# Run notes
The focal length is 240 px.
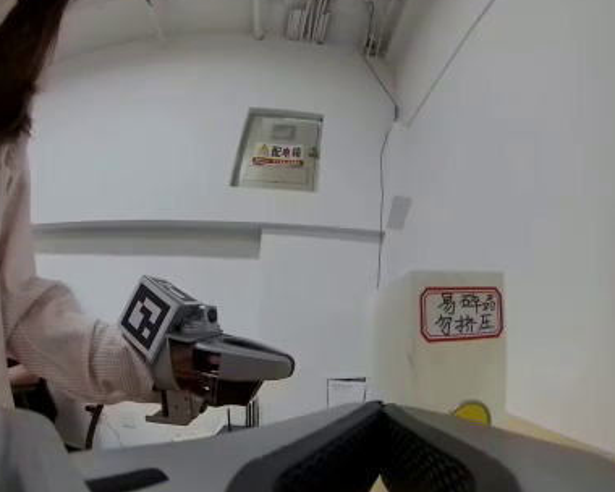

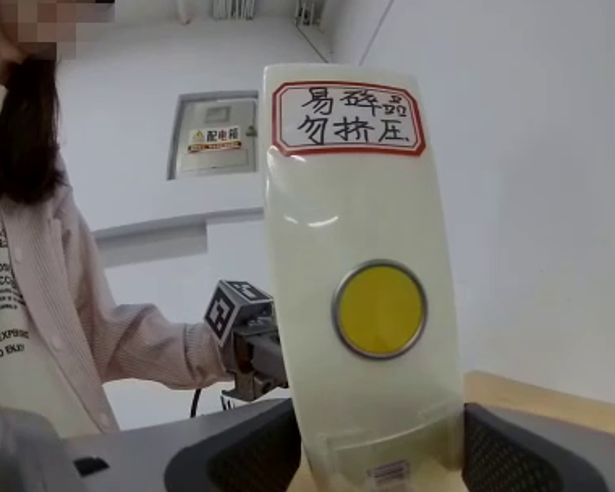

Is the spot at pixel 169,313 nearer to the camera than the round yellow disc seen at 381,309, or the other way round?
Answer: The round yellow disc seen at 381,309.
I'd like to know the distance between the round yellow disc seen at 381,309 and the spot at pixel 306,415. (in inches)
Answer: Approximately 1.8 inches.
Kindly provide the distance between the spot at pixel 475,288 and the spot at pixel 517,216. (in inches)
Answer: Approximately 8.9 inches.
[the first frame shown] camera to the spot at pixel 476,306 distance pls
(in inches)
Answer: Approximately 4.0 inches.
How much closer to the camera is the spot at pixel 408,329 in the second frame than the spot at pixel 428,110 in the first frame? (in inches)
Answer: 40.9 inches.
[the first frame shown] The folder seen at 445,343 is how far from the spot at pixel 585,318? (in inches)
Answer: Approximately 20.7 inches.
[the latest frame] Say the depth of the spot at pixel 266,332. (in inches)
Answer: Approximately 11.6 inches.
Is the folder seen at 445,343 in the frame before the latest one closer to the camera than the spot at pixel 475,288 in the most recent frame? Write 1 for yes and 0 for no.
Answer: 1
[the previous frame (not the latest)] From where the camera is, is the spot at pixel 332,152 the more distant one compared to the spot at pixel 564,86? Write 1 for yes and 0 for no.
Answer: 1
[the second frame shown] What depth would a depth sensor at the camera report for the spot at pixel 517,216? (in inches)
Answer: Approximately 15.5 inches.
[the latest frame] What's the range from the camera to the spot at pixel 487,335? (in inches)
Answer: Approximately 18.8 inches.
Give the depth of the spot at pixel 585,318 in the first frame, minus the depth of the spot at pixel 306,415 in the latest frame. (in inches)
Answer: 7.9 inches.
